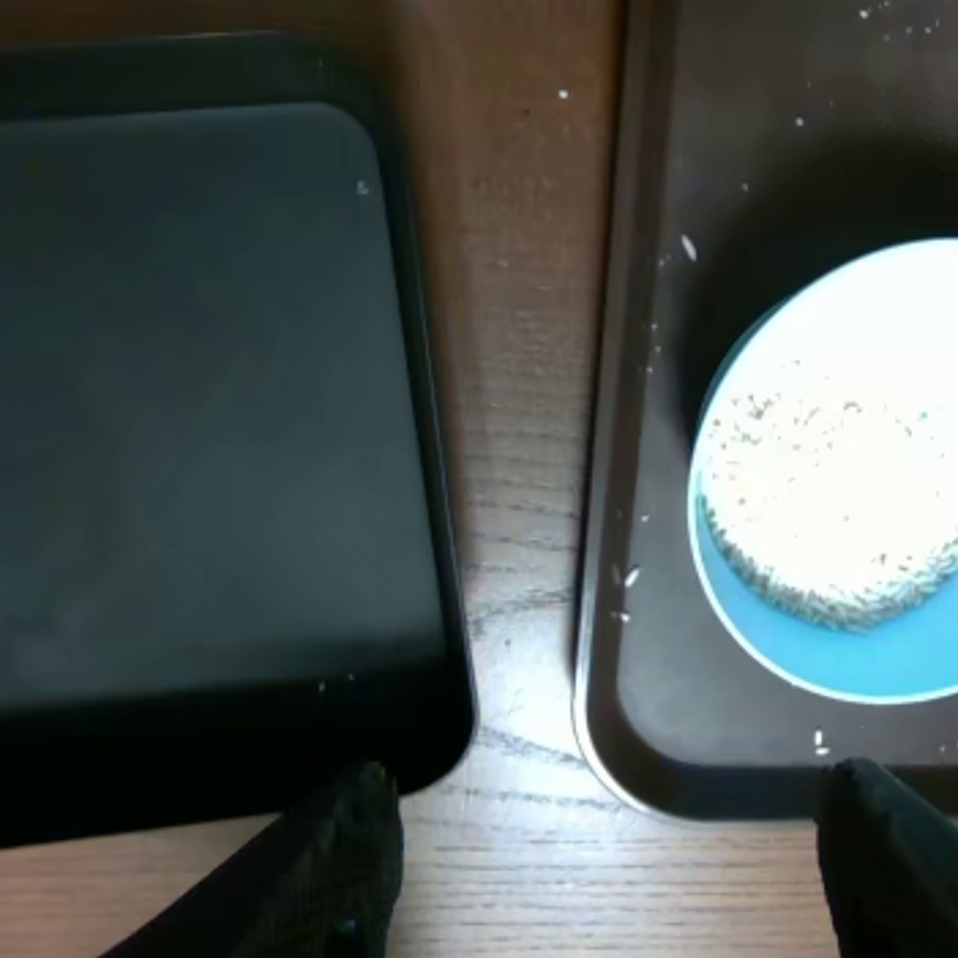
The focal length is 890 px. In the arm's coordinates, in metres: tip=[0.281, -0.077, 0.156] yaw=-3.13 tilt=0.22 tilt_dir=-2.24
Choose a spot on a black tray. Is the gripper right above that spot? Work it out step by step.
Black tray: at (80, 410)
Spot straight below the gripper: (519, 445)
Gap right in the image ≈ -0.116 m
Gap up in the image ≈ 0.012 m
Image right, in the arm's axes = (cos(yaw), sin(yaw)) = (cos(-3.13), sin(-3.13)) = (-1.000, -0.012)
Image up, in the arm's axes = (-sin(yaw), cos(yaw)) = (0.012, -1.000)
Move = gap right × image right + gap up × image up = -0.116 × (-1.000, -0.012) + 0.012 × (0.012, -1.000) = (0.116, -0.011) m
Goal = tip + move = (0.281, -0.077) + (0.116, -0.011) = (0.397, -0.088) m
Distance to move = √(0.116² + (-0.011)²) = 0.117 m
Lined up (within 0.02 m)? 0.117 ≥ 0.02, so no
